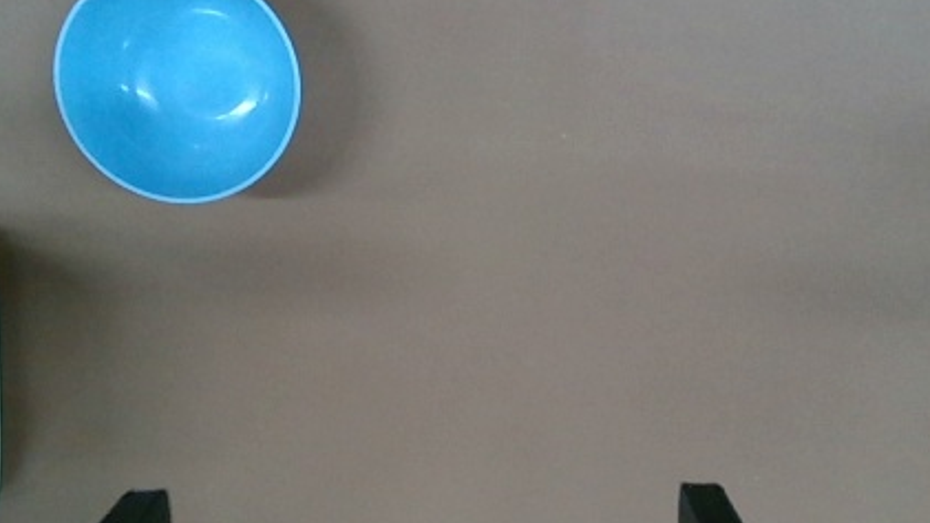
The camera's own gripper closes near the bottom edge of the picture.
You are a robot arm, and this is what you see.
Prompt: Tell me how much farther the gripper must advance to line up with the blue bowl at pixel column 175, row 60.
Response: 13.9 in

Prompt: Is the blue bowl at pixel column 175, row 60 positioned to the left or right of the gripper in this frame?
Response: left

